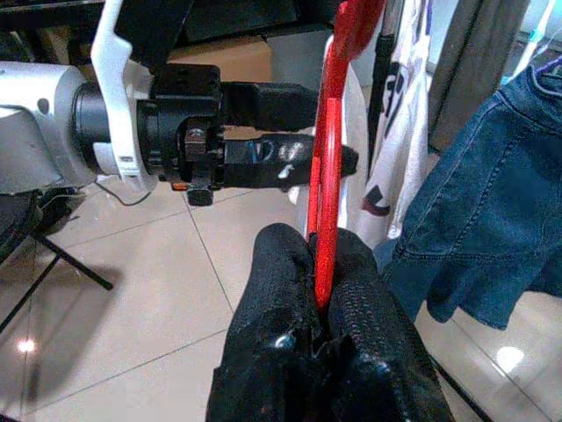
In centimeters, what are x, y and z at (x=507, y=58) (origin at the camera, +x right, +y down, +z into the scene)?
(71.2, -46.6, 108.2)

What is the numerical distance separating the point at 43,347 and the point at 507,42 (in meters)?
1.59

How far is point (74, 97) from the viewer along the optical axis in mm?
166

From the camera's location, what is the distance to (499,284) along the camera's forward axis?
0.47m

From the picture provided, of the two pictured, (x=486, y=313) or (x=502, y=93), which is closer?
(x=502, y=93)

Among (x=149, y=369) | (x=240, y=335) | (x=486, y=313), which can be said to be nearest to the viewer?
(x=240, y=335)

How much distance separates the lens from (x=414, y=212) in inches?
16.81

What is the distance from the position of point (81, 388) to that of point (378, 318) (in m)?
1.04

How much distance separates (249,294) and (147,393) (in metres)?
0.94

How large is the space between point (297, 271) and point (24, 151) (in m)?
0.15

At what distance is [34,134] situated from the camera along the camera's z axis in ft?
0.53

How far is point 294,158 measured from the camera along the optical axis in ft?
0.56

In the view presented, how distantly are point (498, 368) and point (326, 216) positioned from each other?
1.03 m

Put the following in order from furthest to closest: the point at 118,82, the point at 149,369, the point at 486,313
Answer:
the point at 149,369 → the point at 486,313 → the point at 118,82

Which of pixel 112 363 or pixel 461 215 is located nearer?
pixel 461 215

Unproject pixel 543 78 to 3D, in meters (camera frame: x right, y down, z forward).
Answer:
(0.249, -0.122, 0.327)

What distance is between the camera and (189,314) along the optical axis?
0.97m

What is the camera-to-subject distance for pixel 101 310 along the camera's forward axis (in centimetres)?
99.9

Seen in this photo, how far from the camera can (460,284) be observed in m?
0.47

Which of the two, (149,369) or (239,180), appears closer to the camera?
(239,180)

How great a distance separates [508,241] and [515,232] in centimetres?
1.3

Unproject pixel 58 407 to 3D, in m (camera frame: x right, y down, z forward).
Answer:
(-0.526, 0.475, 0.843)

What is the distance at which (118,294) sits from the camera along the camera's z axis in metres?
1.03
